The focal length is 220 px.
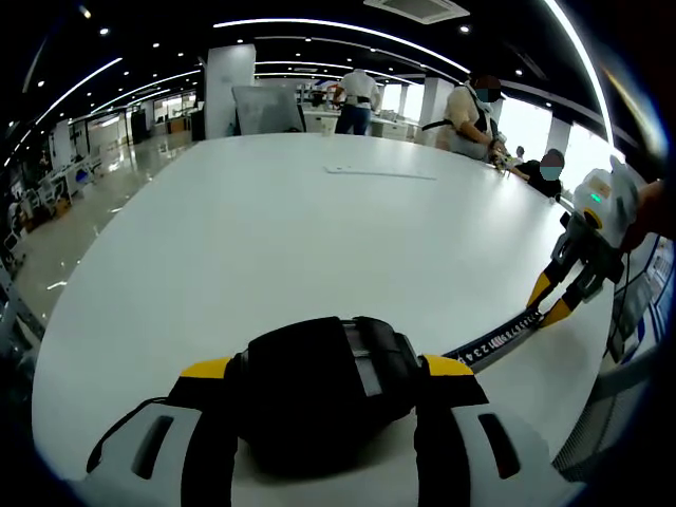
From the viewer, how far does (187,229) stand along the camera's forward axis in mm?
257

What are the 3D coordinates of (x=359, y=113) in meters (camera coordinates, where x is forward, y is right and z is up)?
(2.214, 0.302, 1.708)

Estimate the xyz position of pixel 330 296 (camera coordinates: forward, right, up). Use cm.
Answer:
(20.1, -0.3, -3.4)

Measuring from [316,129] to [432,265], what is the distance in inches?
107.91

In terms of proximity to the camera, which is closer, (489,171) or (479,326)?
(479,326)

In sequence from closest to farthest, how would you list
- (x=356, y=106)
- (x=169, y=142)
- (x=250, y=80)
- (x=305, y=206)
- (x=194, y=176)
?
1. (x=305, y=206)
2. (x=194, y=176)
3. (x=356, y=106)
4. (x=250, y=80)
5. (x=169, y=142)

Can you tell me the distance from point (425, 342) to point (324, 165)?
0.46 meters

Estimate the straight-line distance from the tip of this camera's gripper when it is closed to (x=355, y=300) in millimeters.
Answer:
88

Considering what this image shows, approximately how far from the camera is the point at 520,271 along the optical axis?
26.2 cm

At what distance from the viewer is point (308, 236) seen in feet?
0.89

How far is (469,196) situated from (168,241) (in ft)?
2.10

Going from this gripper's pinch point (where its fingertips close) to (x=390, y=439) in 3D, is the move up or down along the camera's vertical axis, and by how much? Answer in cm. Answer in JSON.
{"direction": "down", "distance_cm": 5.9}

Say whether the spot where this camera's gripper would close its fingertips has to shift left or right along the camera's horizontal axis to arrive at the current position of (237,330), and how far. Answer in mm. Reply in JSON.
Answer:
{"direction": "left", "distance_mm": 81}

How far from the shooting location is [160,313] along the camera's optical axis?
0.512ft

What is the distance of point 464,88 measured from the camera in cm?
101.8

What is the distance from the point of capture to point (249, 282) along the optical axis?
0.661 feet

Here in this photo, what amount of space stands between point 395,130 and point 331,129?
257.6 cm

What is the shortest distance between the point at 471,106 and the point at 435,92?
4429mm

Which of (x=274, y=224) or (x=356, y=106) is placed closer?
(x=274, y=224)

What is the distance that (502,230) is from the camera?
0.37 metres

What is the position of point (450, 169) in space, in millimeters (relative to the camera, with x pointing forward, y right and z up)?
(708, 437, 335)

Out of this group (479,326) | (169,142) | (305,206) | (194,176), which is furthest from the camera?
(169,142)

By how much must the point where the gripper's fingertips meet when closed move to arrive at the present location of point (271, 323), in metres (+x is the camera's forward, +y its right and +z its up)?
(0.056, -0.054, 0.006)

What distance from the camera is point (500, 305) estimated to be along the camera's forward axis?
0.21 m

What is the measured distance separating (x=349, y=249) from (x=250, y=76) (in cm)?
444.0

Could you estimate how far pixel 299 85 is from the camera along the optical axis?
4554 millimetres

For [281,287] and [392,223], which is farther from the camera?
[392,223]
